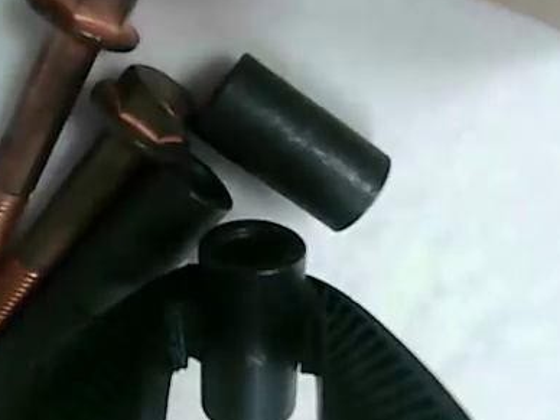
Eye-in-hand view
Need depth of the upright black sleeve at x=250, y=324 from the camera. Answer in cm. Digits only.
11.4

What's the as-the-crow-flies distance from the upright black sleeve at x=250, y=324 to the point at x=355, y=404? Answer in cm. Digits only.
2.7

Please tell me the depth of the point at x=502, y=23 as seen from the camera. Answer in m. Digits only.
0.122

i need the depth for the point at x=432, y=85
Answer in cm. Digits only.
12.6

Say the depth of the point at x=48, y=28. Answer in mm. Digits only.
122

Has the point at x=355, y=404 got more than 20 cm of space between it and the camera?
No.

